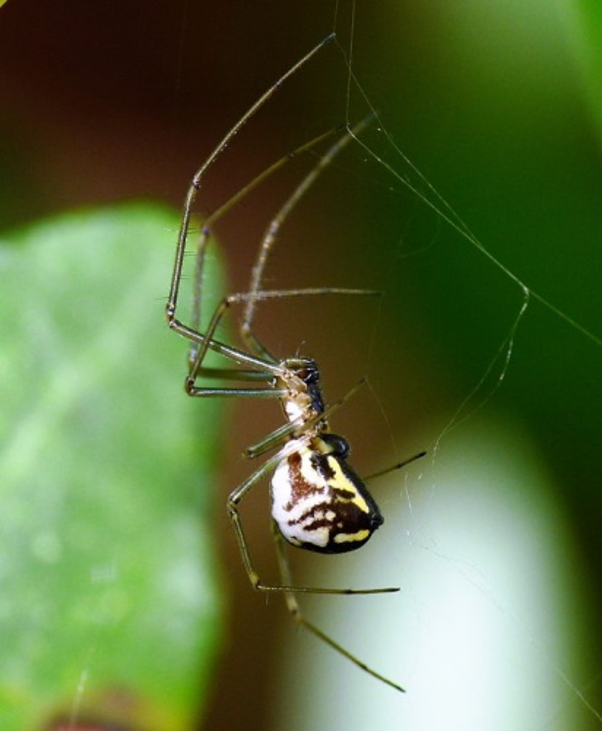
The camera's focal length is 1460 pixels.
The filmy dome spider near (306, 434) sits 1.8 inches from the camera.
